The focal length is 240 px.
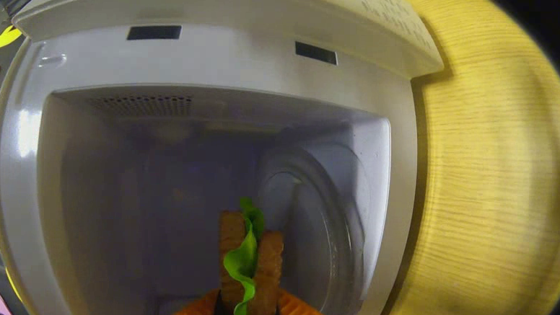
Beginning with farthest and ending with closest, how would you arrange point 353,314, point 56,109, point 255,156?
point 255,156, point 353,314, point 56,109

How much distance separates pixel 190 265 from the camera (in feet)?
0.910

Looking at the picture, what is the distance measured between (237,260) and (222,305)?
34 millimetres

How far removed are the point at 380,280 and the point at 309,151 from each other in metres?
0.125

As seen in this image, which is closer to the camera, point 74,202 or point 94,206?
point 74,202

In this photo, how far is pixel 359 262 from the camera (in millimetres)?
136

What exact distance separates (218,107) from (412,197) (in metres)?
0.135

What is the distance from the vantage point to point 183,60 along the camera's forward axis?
0.077m

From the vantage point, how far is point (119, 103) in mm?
92

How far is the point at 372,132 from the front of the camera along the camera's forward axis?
133 millimetres

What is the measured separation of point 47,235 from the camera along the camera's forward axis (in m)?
0.052

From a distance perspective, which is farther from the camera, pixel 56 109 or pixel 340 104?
pixel 340 104

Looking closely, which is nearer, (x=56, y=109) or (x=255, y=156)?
(x=56, y=109)

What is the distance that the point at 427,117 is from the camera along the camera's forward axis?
142mm

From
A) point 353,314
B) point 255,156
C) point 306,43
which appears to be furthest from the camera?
point 255,156

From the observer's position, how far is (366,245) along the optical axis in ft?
0.441

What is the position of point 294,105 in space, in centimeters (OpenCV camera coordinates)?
(0.8, -2.9, 11.1)

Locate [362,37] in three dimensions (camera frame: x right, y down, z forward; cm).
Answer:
(4.3, -6.9, 9.5)

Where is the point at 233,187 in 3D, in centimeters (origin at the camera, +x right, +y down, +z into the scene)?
(-6.3, 4.5, 30.7)

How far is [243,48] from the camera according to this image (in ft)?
0.284

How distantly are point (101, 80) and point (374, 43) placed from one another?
0.405 ft

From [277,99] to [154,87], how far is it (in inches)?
2.07

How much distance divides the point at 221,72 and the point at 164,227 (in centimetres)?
26.8
